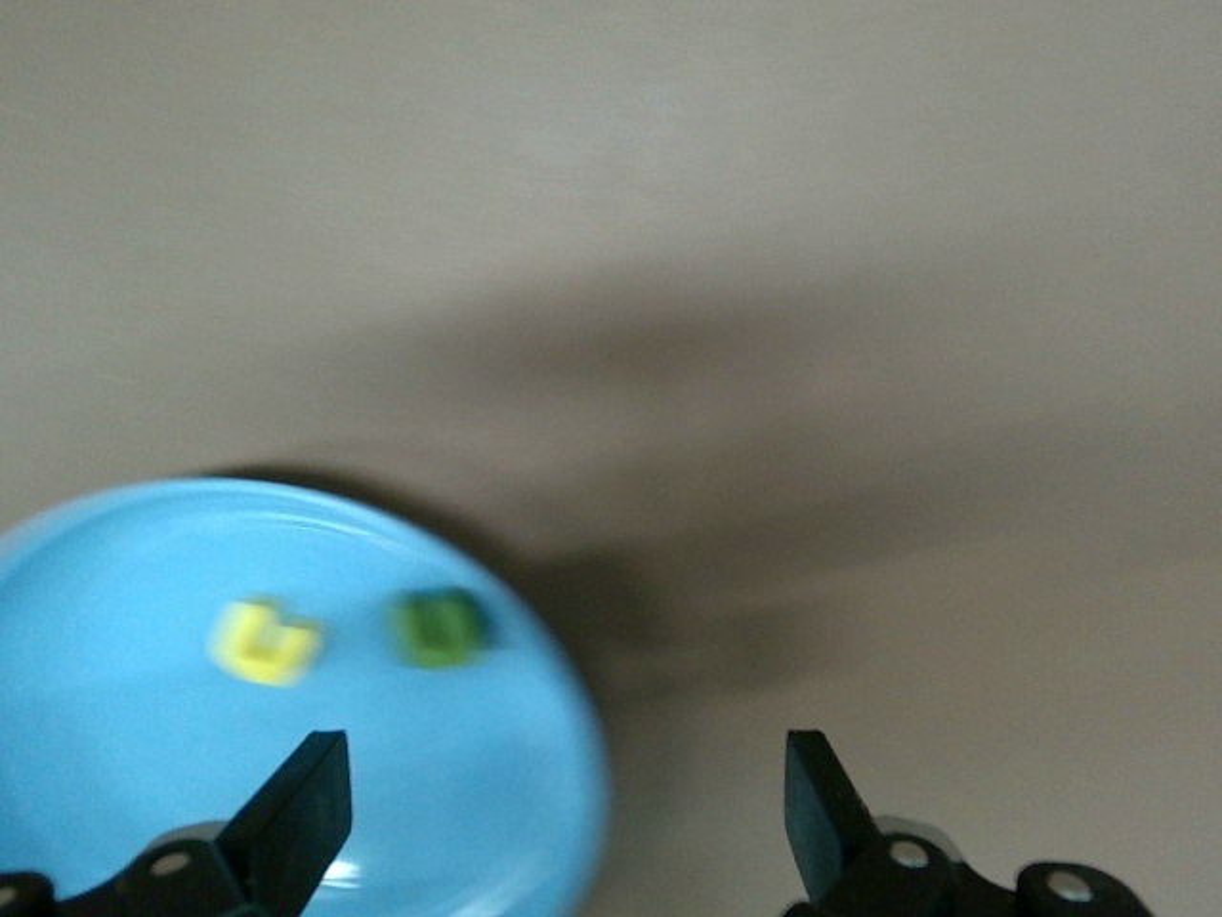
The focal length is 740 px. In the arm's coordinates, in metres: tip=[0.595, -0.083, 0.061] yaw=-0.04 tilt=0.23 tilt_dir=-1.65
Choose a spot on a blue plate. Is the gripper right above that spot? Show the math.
Blue plate: at (138, 740)
Going straight down, the gripper lands at: (584, 599)
Offset right in the picture ~ -0.147 m
Offset up in the picture ~ -0.046 m
Picture right, in the arm's axes = (cos(yaw), sin(yaw)) = (cos(-0.04), sin(-0.04)) = (0.999, -0.040)
Picture up, in the arm's axes = (-sin(yaw), cos(yaw)) = (0.040, 0.999)
Move = offset right * picture right + offset up * picture up = -0.147 * (0.999, -0.040) + (-0.046) * (0.040, 0.999) = (-0.149, -0.040) m
Goal = tip + move = (0.595, -0.083) + (-0.149, -0.040) = (0.446, -0.123) m
Distance to move = sqrt((-0.149)**2 + (-0.040)**2) = 0.154 m
Lined up (within 0.02 m)? 0.154 >= 0.02, so no
